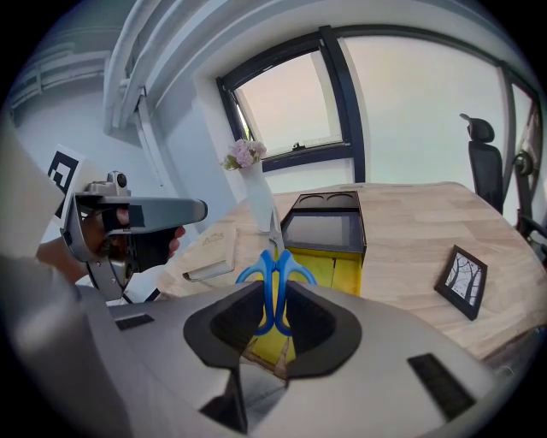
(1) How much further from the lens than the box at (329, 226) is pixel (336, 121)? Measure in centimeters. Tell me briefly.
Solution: 52.0 cm.
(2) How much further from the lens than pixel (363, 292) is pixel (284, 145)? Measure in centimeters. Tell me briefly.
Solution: 90.5 cm.
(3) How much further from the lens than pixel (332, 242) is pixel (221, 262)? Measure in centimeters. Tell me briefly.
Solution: 7.5 cm.
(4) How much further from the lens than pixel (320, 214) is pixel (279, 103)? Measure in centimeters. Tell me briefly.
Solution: 52.5 cm.
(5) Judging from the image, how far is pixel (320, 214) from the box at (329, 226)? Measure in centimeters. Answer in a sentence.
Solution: My estimate is 5.9 cm.
